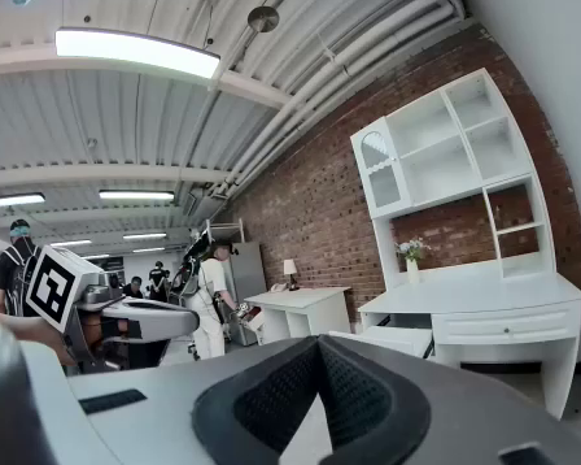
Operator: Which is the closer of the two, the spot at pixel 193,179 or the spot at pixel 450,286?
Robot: spot at pixel 450,286
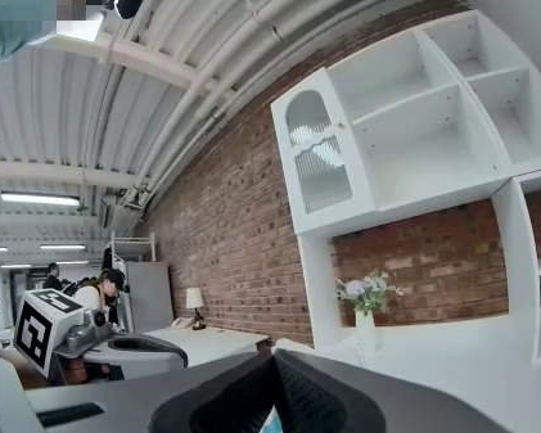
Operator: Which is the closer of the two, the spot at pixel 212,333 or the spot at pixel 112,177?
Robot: spot at pixel 212,333
